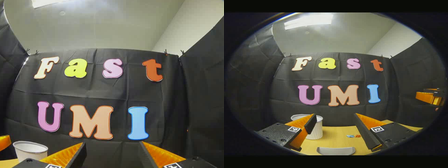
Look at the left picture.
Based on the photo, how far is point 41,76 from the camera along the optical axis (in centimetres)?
92.1

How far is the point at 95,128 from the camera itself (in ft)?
2.35

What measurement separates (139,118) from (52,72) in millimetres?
903

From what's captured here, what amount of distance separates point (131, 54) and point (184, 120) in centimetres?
89.9

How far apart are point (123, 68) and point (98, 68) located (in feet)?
0.74

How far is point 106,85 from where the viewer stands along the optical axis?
895mm

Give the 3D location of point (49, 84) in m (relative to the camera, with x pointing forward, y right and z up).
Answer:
(0.879, -0.567, 0.012)

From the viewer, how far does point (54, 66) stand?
987 mm

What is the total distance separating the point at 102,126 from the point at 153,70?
0.74 metres

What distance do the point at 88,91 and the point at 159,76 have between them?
0.66 meters

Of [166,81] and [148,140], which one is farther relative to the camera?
[166,81]

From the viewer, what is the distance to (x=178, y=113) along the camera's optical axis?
0.79 metres

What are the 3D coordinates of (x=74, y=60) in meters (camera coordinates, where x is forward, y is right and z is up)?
(1.020, -0.363, 0.272)

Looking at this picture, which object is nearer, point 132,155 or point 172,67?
point 132,155

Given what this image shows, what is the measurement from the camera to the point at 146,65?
1029mm

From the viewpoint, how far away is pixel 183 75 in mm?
996

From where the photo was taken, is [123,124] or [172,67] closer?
[123,124]

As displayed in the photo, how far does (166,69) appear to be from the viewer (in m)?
1.02

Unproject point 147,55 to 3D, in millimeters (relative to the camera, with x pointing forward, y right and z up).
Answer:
(1114, 383, 354)

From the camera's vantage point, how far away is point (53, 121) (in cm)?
71.5

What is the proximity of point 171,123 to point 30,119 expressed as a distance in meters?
1.19
